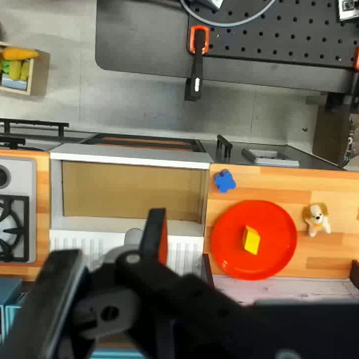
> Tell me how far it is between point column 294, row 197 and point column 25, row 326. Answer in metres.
0.72 m
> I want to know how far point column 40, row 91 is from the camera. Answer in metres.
1.25 m
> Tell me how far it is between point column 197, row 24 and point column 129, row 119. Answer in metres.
0.71 m
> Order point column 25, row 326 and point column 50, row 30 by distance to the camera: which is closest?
point column 25, row 326
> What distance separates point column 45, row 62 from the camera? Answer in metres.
1.23 m
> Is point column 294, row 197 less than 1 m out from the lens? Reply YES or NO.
YES
